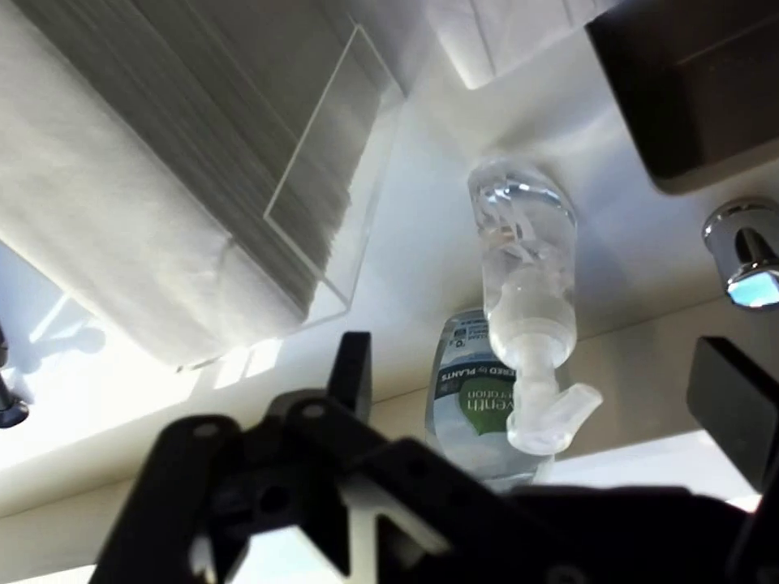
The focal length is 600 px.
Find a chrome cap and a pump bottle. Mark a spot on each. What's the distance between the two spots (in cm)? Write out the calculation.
Chrome cap: at (752, 251), depth ~ 34.3 cm
Pump bottle: at (531, 259), depth ~ 31.6 cm
Difference across the image ~ 13.2 cm
Depth difference = 34.3 - 31.6 = 2.7 cm
Distance = sqrt(difference across the image**2 + depth difference**2) = sqrt(13.2**2 + 2.7**2) = 13.5 cm
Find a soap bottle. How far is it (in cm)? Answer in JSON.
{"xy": [474, 405], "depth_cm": 38.6}
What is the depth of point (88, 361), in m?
0.560
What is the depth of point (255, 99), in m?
0.226
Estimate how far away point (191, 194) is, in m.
0.183
